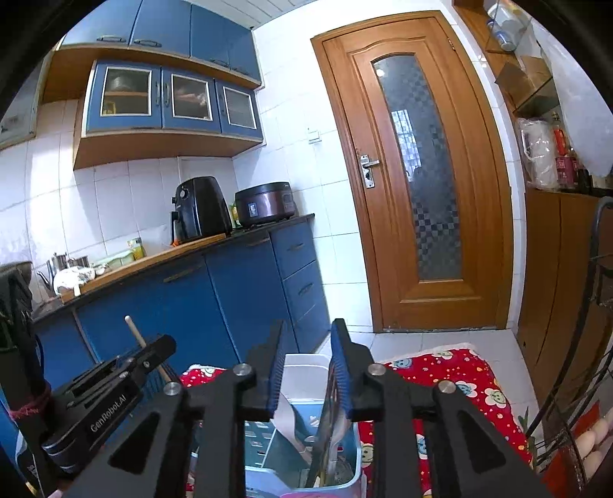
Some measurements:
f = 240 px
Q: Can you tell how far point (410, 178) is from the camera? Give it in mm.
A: Around 1065 millimetres
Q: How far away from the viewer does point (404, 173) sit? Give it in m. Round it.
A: Around 1.07 metres
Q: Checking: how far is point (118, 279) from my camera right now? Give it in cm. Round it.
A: Around 45 centimetres
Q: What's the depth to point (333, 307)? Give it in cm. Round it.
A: Around 152 centimetres
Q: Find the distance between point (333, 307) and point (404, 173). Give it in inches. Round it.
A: Around 37 inches
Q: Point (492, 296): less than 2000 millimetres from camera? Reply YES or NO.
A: YES
